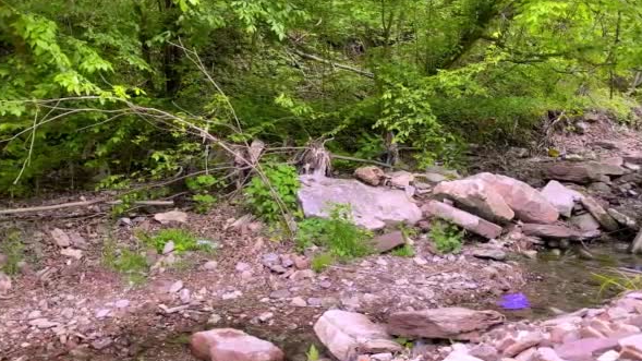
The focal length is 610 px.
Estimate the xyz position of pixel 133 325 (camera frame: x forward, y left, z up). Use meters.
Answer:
(5.21, 1.61, -1.24)

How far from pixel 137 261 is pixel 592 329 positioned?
174 inches

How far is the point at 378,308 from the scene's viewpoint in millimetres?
5489

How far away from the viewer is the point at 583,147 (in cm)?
1253

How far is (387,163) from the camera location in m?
8.78

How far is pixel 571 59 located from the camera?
867 centimetres

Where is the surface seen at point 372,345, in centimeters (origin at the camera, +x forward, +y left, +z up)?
(432, -36, -117)

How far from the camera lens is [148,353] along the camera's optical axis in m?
4.73

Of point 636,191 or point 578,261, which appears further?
point 636,191

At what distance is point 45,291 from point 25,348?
1.02 meters

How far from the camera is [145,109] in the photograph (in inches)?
249

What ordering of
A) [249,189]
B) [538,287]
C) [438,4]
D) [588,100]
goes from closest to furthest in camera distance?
[538,287]
[249,189]
[438,4]
[588,100]

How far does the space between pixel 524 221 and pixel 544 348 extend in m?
4.61

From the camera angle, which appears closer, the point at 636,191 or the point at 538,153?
the point at 636,191

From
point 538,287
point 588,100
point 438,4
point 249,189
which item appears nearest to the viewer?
point 538,287

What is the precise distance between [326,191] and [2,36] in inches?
149

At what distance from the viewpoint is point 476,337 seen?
4.28 metres

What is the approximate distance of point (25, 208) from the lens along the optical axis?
20.6ft

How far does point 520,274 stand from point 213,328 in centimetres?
324

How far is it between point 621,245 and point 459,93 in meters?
2.80

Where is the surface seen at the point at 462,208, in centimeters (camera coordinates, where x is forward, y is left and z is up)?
(743, -173, -35)

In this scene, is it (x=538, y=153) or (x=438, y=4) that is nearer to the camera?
(x=438, y=4)

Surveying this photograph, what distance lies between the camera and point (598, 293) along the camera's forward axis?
223 inches
